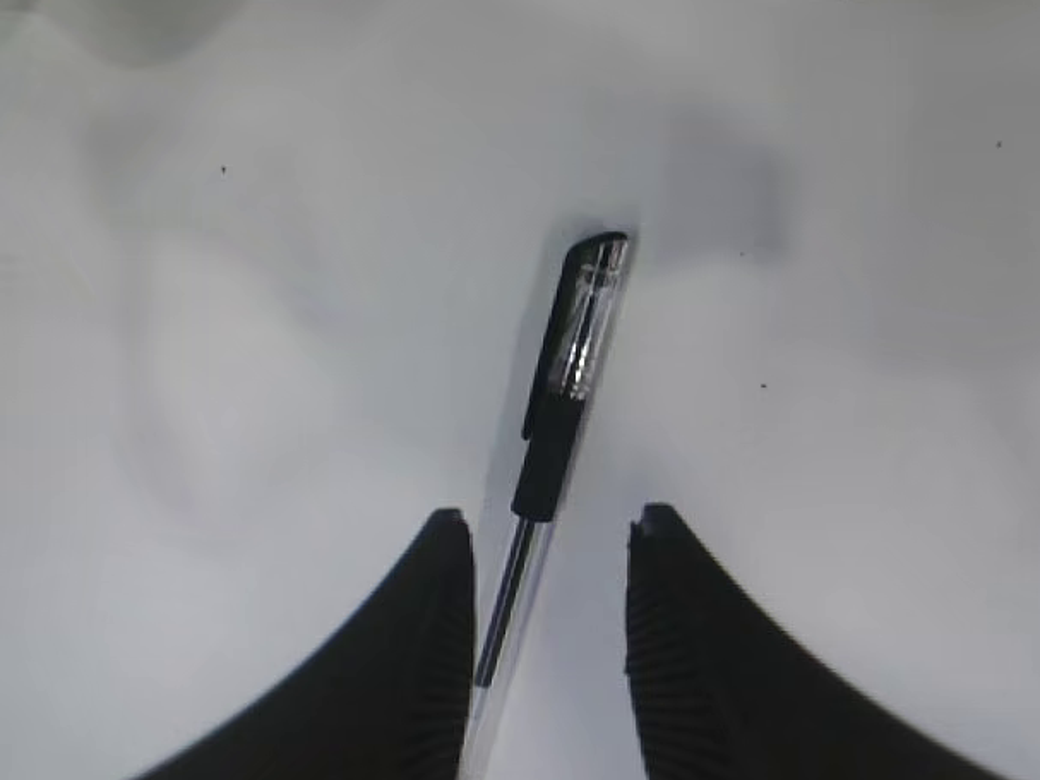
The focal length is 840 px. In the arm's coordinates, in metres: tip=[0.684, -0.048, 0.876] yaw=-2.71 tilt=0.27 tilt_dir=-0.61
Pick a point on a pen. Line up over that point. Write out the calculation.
Pen: pixel (588, 288)
Going straight down, the gripper lands at: (580, 402)
Offset right in the picture ~ 0.001 m
Offset up in the picture ~ 0.026 m
Picture right, in the arm's axes = (cos(yaw), sin(yaw)) = (cos(-2.71), sin(-2.71)) = (-0.908, -0.418)
Picture up, in the arm's axes = (-sin(yaw), cos(yaw)) = (0.418, -0.908)
Move = offset right * picture right + offset up * picture up = 0.001 * (-0.908, -0.418) + 0.026 * (0.418, -0.908) = (0.010, -0.024) m
Target = tip + move = (0.684, -0.048) + (0.010, -0.024) = (0.694, -0.072) m
Length of the move = sqrt(0.010**2 + (-0.024)**2) = 0.026 m
Lined up before moving (within 0.02 m)? 0.026 >= 0.02, so no
